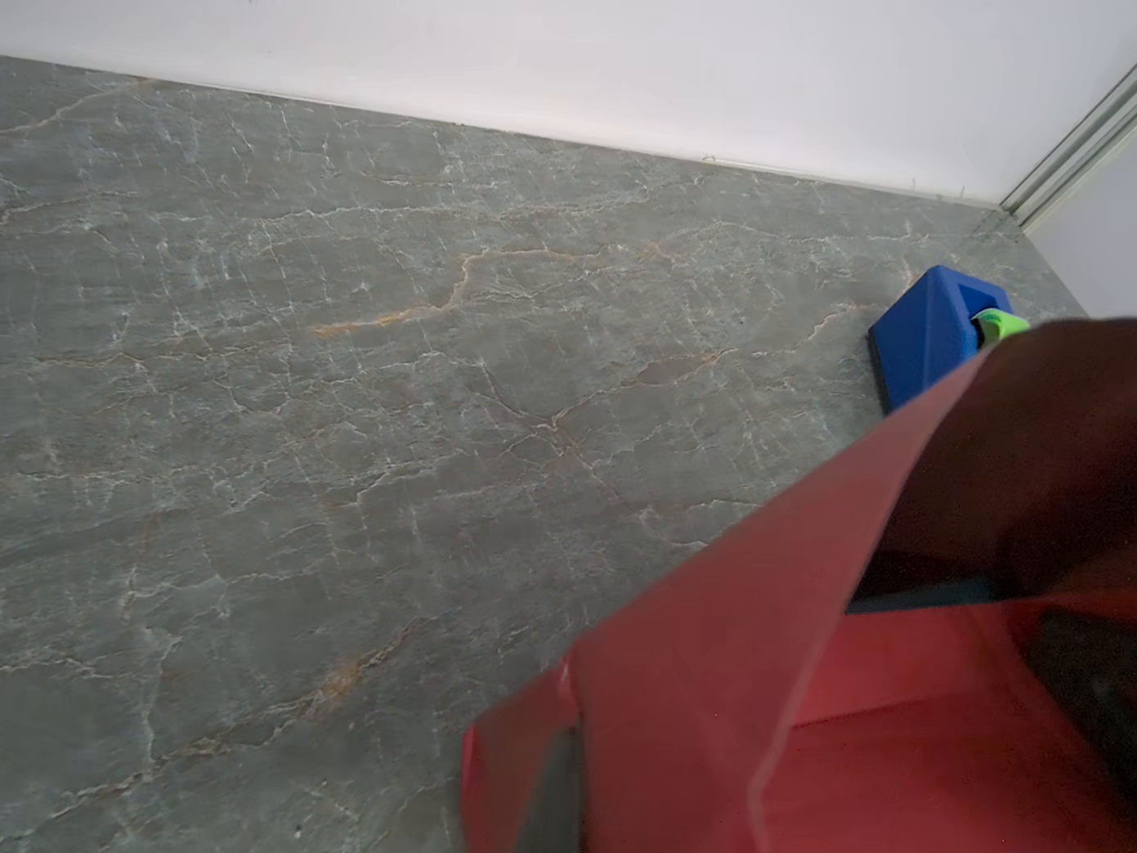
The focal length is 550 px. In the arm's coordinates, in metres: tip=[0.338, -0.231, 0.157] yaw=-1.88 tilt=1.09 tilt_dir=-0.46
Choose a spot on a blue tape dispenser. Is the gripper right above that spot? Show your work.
Blue tape dispenser: pixel (919, 336)
Where the gripper would land: (467, 815)
Gap right in the picture ~ 0.266 m
Gap up in the picture ~ 0.255 m
Picture right, in the arm's axes = (cos(yaw), sin(yaw)) = (cos(-1.88), sin(-1.88)) = (-0.304, -0.953)
Picture up, in the arm's axes = (-sin(yaw), cos(yaw)) = (0.953, -0.304)
Move = gap right * picture right + gap up * picture up = 0.266 * (-0.304, -0.953) + 0.255 * (0.953, -0.304) = (0.162, -0.331) m
Goal = tip + move = (0.338, -0.231) + (0.162, -0.331) = (0.500, -0.562) m
Length of the move = sqrt(0.162**2 + (-0.331)**2) = 0.369 m
Lined up (within 0.02 m)? 0.369 >= 0.02, so no
